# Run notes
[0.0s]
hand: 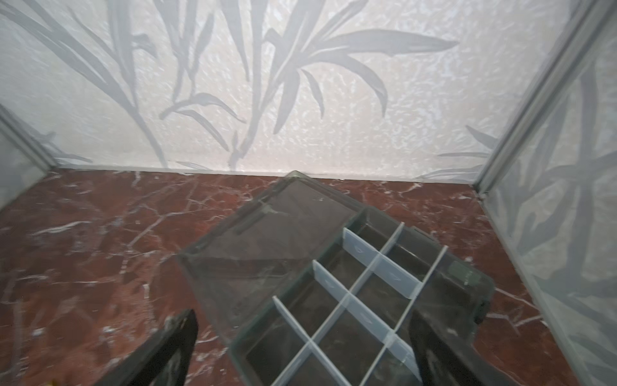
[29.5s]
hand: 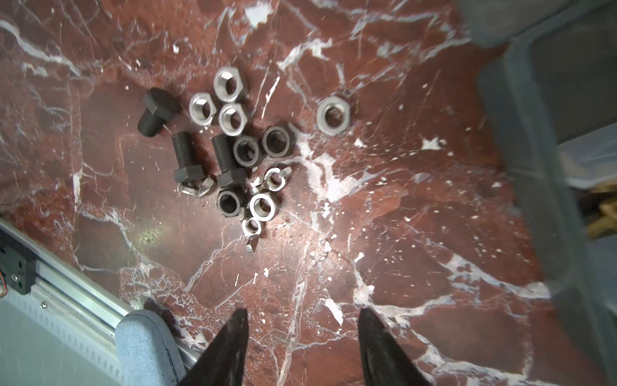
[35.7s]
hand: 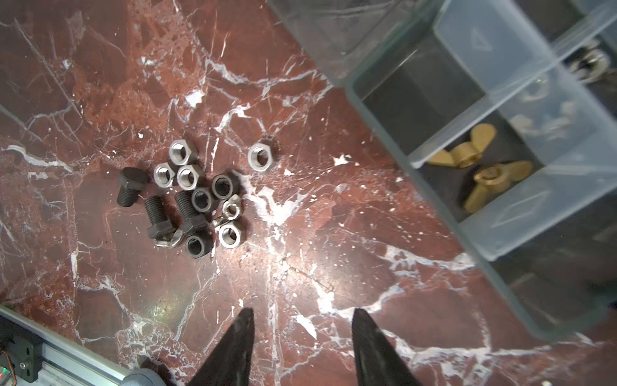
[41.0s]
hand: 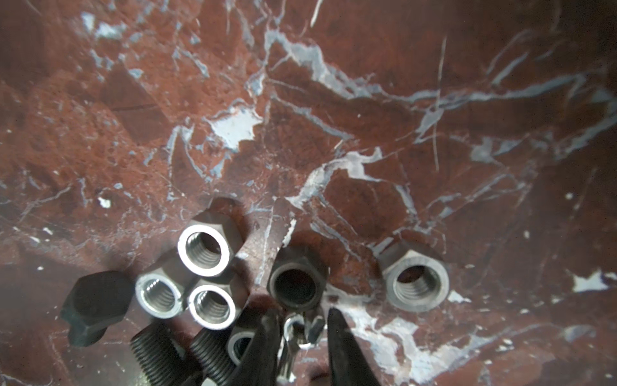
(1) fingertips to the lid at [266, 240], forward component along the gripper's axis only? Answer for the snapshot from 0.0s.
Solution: 26.3 cm.
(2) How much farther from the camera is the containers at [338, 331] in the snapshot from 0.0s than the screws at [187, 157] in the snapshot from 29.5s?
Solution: 10.4 cm.
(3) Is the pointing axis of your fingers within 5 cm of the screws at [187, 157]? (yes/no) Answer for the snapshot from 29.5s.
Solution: No.
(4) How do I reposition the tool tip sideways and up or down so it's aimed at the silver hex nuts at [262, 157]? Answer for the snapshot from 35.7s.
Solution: Left by 3.5 cm, up by 2.2 cm.
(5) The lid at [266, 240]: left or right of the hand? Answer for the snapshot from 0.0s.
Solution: Left.
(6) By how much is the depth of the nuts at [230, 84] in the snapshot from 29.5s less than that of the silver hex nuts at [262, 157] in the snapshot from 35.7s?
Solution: 2.9 cm.
